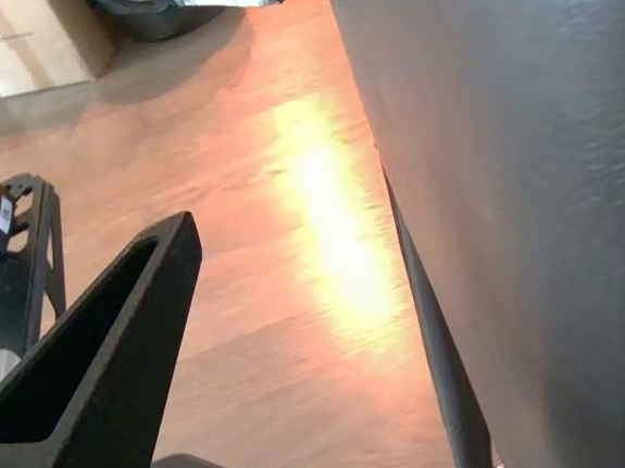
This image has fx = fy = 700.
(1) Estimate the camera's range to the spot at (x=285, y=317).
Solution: About 1147 millimetres from the camera.
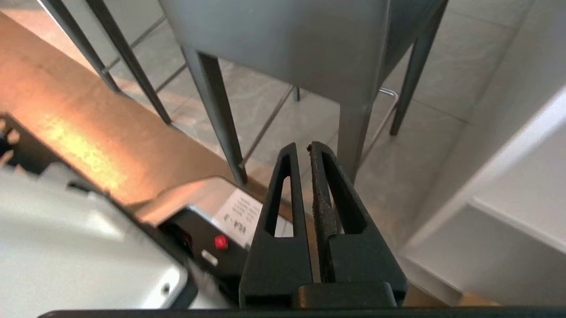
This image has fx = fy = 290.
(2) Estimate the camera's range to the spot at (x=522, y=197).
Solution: About 367 millimetres from the camera.
